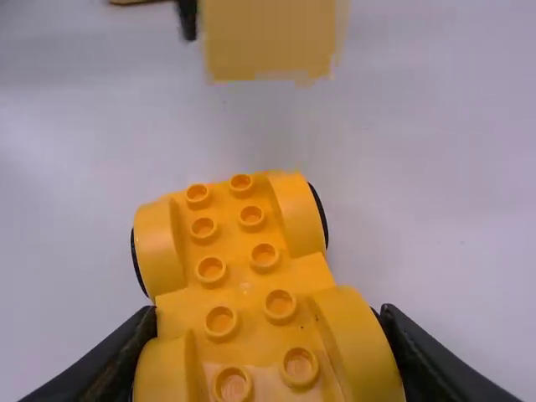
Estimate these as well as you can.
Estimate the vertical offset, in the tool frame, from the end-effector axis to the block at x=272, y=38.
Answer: 2.9 inches up.
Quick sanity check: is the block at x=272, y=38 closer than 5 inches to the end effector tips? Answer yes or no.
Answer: Yes.
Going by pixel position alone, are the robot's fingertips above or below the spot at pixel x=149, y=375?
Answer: Above.
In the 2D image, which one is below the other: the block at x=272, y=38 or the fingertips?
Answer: The fingertips.
